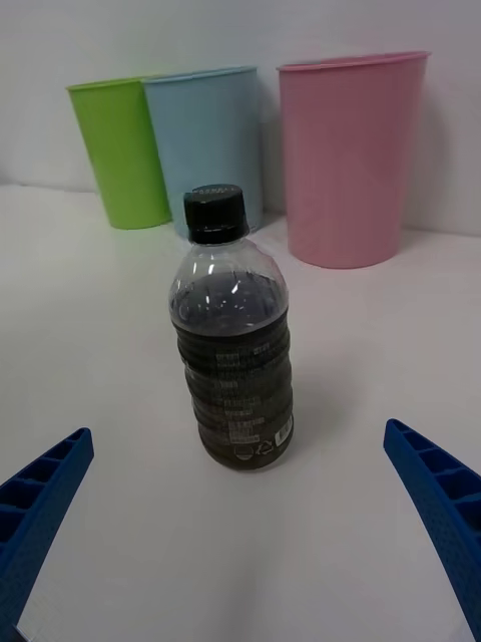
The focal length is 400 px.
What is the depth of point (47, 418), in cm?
32.9
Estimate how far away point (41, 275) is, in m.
0.57
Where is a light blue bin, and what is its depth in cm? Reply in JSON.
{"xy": [200, 127], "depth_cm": 51.2}
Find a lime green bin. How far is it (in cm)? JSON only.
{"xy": [117, 132], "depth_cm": 59.1}
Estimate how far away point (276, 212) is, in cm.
68.8
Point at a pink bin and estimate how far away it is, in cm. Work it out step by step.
Pixel: (348, 145)
Edges: (285, 164), (409, 158)
Span in the image = sqrt((409 - 285)^2 + (164 - 158)^2) = 124 px
Physical span: about 14.0 cm
Distance = focal length * physical span / span in the image = 400 * 14.0 / 124 = 45.2 cm
